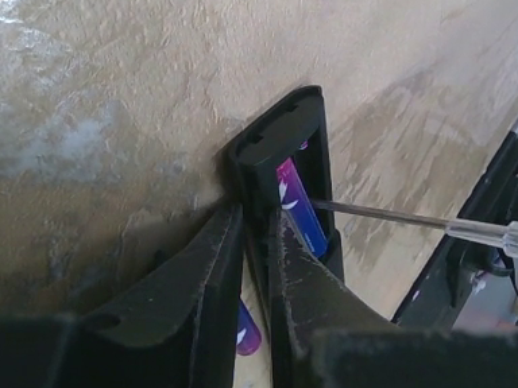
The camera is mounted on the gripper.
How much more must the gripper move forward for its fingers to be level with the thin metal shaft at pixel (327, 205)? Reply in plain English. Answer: 1.8 cm.
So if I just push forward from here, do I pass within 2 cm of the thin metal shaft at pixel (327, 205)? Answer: no
